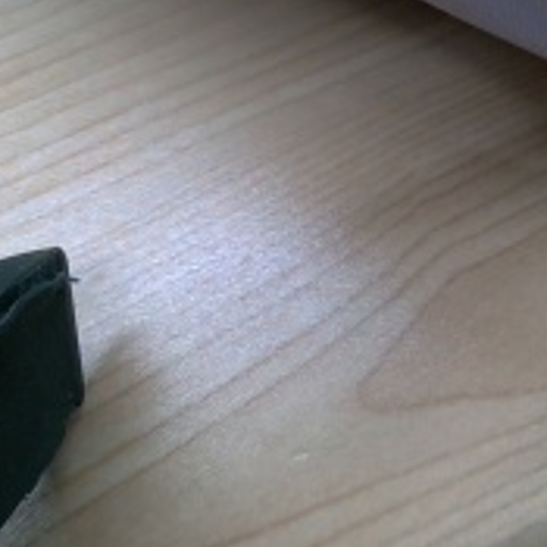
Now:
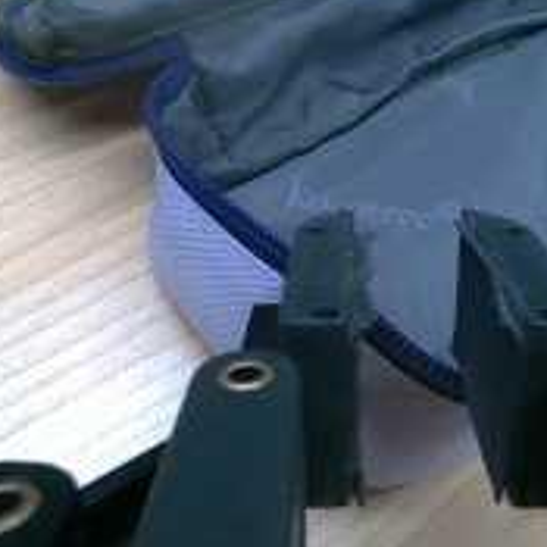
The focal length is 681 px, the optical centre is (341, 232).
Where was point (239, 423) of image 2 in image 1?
on the gripper
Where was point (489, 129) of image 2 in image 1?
out of view
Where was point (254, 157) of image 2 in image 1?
out of view
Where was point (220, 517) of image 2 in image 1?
on the gripper
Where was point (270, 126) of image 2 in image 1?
out of view
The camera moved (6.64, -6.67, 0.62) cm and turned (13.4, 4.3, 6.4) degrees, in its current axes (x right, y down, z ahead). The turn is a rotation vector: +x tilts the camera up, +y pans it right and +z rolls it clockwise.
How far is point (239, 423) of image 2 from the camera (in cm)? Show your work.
Match in image 1: it moves with the camera, so can't triangulate
Depth by eye ≈ 6.5 cm
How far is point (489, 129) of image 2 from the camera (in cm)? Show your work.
Match in image 1: out of view, so can't triangulate
Depth by eye ≈ 20.5 cm
